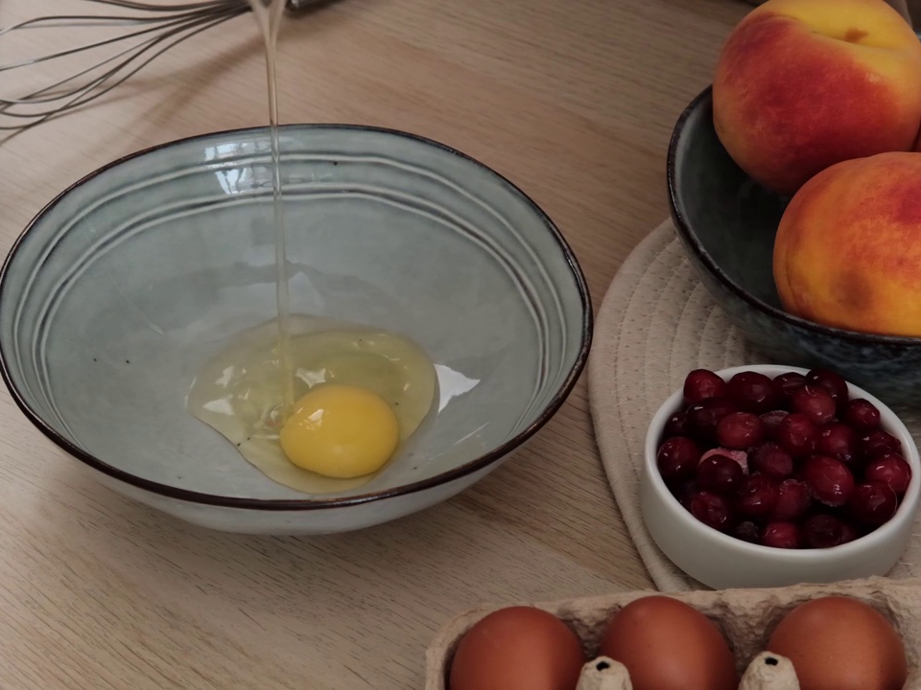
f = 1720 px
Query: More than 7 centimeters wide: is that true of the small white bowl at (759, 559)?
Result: yes
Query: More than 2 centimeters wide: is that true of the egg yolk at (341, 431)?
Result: yes
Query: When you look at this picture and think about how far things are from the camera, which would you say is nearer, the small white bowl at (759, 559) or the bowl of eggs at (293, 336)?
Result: the small white bowl
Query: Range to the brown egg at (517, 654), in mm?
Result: roughly 476 millimeters
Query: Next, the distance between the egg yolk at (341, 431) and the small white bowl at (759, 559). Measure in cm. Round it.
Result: roughly 15 centimeters
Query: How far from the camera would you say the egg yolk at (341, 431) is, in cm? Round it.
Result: roughly 59 centimeters
